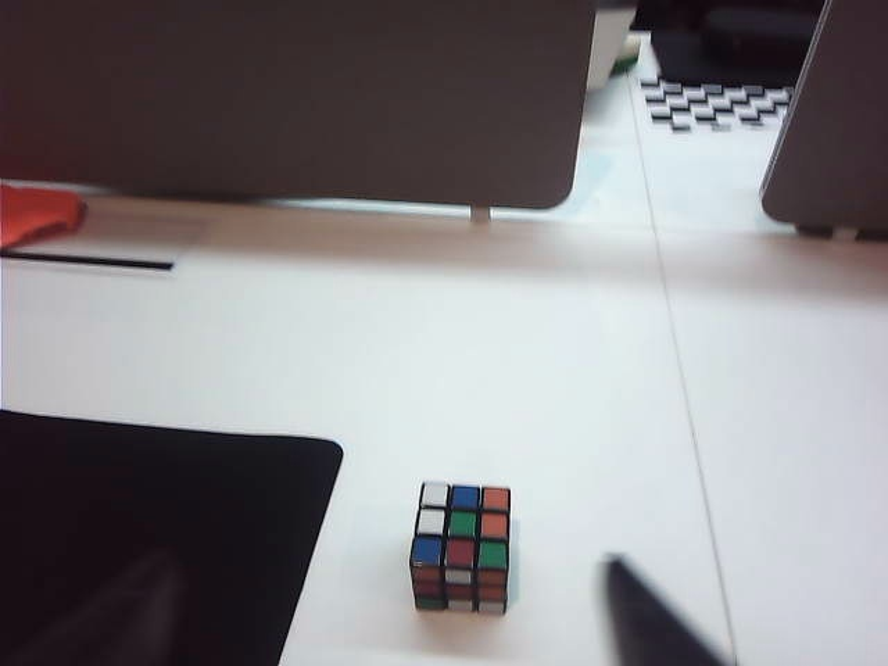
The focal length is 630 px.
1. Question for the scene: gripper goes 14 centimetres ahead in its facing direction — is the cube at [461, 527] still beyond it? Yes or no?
Yes
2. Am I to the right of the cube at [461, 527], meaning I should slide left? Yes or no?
No
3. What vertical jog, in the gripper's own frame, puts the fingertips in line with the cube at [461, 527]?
21.9 centimetres down
